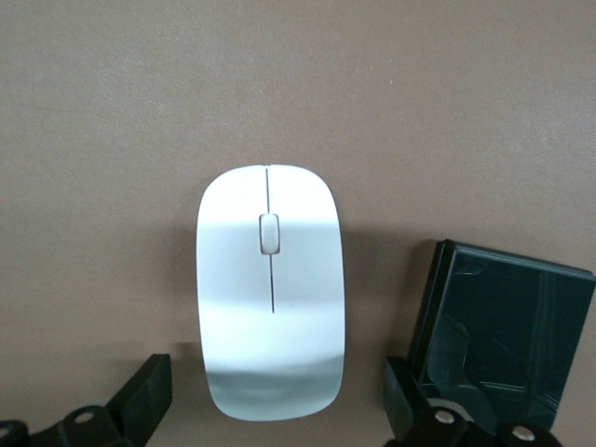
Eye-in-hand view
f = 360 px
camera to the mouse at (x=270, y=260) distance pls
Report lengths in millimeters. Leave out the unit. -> 146
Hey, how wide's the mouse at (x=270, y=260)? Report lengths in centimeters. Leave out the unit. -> 6.0
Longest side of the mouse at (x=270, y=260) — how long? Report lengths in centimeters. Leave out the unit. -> 11.2
